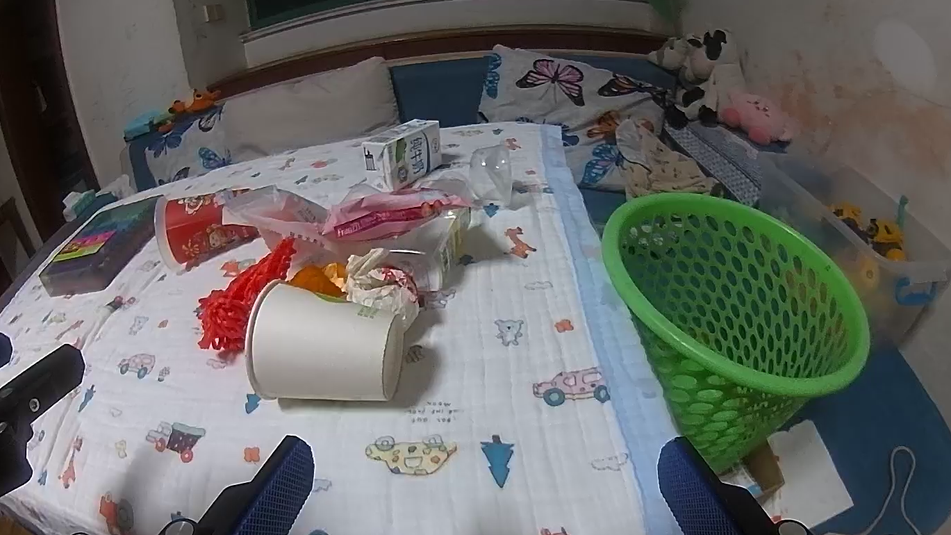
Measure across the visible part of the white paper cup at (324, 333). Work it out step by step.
Actual size ≈ 5.9 cm
Edge pixels: (323, 399), (325, 297)
Apparent size = √((325 - 323)² + (399 - 297)²) = 102 px
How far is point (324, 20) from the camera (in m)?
1.616
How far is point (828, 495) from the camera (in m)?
0.423
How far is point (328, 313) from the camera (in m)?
0.231
